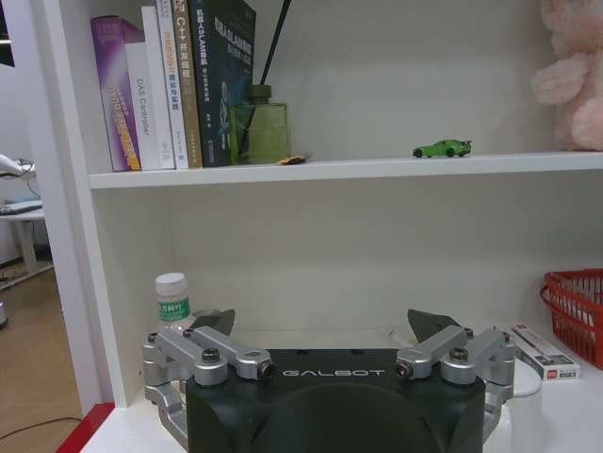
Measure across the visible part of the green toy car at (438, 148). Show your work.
Real size ≈ 8.2 cm
Edges: (412, 149), (471, 147)
Apparent size = √((471 − 412)² + (149 − 147)²) = 59 px
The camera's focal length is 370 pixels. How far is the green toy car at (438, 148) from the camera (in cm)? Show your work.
Distance = focal length × real size / apparent size = 370 × 8.2 / 59 = 51.4 cm
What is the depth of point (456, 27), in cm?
63.6
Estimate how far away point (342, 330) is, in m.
0.758
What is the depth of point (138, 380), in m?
0.583
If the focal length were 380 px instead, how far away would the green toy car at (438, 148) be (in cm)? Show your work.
Distance = focal length × real size / apparent size = 380 × 8.2 / 59 = 52.8 cm
